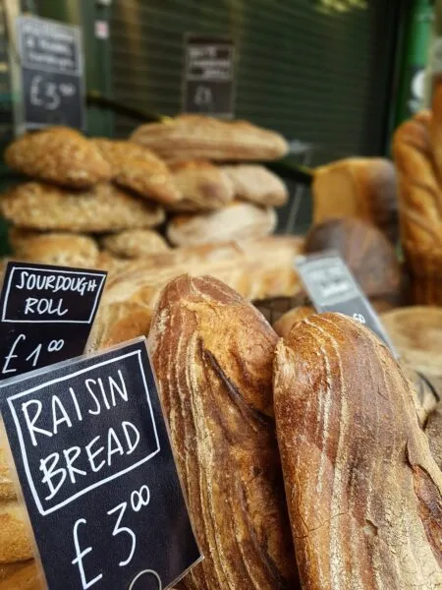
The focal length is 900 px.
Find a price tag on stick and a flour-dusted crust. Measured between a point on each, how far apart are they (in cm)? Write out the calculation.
Price tag on stick: pixel (50, 73), depth ≈ 153.6 cm
Flour-dusted crust: pixel (209, 139), depth ≈ 160.5 cm
Difference across the image ≈ 28.8 cm
Depth difference = 160.5 - 153.6 = 6.9 cm
Total distance = √(difference across the image² + depth difference²) = √(28.8² + 6.9²) = 29.6 cm
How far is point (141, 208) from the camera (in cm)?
149.7
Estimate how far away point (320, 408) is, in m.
0.854
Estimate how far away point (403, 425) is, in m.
0.862
